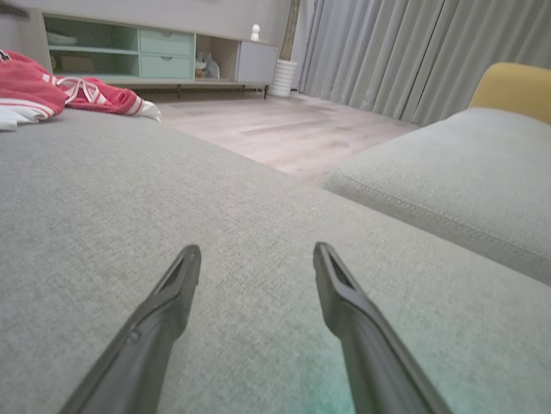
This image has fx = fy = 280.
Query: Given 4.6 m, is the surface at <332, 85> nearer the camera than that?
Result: yes
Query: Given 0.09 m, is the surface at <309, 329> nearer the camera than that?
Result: no
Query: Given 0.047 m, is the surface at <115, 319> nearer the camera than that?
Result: no
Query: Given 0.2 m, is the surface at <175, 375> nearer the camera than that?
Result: yes
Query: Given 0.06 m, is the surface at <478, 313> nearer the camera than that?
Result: no
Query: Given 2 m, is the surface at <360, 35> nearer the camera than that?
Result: no
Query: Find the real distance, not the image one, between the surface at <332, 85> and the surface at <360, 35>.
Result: approx 0.570 m
